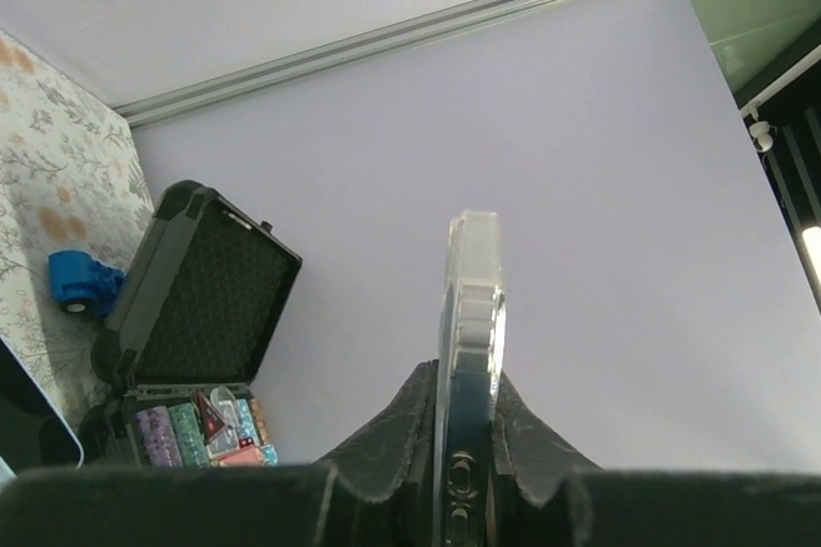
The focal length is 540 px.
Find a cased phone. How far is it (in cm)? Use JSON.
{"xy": [473, 301], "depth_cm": 9.9}
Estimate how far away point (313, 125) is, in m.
0.87
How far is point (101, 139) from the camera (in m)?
0.73
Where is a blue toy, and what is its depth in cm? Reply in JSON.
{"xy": [76, 279], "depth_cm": 52.5}
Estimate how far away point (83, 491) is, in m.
0.03
